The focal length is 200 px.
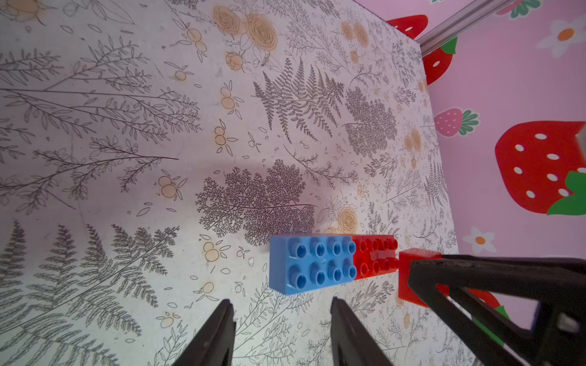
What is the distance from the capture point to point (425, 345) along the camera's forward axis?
0.358 meters

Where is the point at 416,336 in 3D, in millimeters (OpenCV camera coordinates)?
(223, 231, 344)

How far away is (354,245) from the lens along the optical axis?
0.150 metres

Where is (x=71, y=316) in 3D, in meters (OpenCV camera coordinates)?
(-0.131, 0.073, 0.125)

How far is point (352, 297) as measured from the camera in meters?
0.266

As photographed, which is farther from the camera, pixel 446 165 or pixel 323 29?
pixel 446 165

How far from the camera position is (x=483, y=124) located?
1.542 ft

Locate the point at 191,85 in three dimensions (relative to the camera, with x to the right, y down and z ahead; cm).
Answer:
(-8.4, -8.8, 18.3)

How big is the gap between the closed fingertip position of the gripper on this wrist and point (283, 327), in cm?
13.6

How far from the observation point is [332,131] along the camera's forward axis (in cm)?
28.4

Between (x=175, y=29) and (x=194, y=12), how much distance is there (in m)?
0.028

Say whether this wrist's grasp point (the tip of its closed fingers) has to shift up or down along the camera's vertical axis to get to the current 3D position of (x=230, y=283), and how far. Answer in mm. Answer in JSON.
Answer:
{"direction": "down", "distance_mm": 27}

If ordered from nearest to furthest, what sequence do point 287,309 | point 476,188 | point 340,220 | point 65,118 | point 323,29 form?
1. point 65,118
2. point 287,309
3. point 340,220
4. point 323,29
5. point 476,188

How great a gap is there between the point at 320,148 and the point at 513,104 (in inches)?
18.99

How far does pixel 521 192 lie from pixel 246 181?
590 mm

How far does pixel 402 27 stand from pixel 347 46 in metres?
0.280

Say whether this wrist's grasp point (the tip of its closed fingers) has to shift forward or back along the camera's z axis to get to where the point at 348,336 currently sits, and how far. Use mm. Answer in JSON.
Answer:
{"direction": "back", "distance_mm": 26}

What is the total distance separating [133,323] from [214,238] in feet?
0.241

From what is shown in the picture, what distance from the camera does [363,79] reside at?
0.348 meters

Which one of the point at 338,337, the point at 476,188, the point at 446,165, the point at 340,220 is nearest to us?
the point at 338,337

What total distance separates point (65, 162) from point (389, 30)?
0.551 metres

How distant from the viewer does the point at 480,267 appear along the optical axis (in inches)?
4.26

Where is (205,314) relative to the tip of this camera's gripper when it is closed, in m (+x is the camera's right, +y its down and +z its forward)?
(-0.065, 0.044, 0.071)

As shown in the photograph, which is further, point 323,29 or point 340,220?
point 323,29

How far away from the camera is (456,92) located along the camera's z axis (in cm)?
50.4

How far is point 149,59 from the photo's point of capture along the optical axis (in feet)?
0.547

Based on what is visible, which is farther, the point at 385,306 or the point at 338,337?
the point at 385,306
